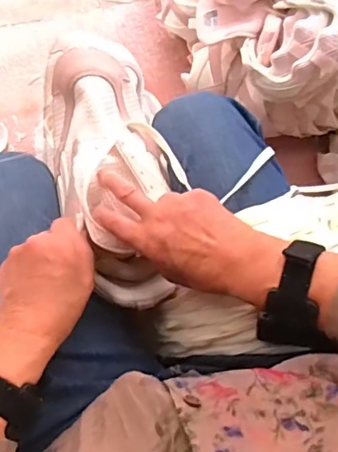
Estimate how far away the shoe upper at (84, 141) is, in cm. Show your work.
Endpoints: (64, 37), (163, 300)
Physical size ≈ 26.6 cm
Size in pixels = √((163 − 64)² + (300 − 37)²) = 281 px
Focal length ≈ 500 px
Depth = focal length × physical size / size in pixels = 500 × 26.6 / 281 = 47.3 cm
